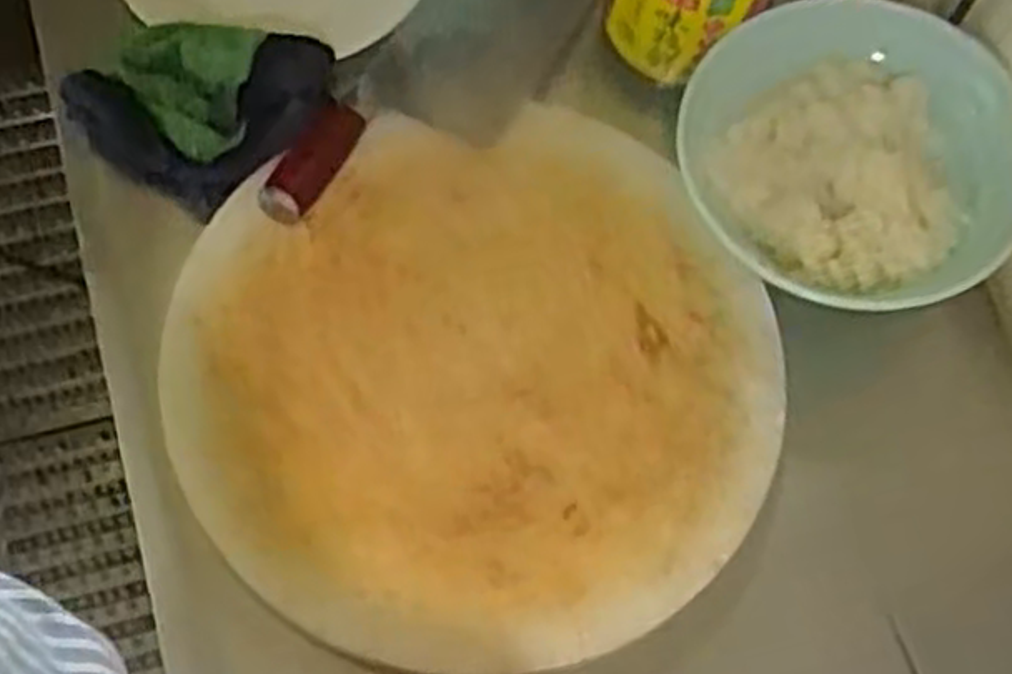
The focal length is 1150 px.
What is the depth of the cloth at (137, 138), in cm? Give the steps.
Opposite edges: (64, 110), (335, 60)
Real size ~ 19.0 cm
Size in pixels = sqrt((335 - 64)**2 + (110 - 60)**2) = 276 px
Depth = focal length * real size / size in pixels = 1150 * 19.0 / 276 = 79.2 cm
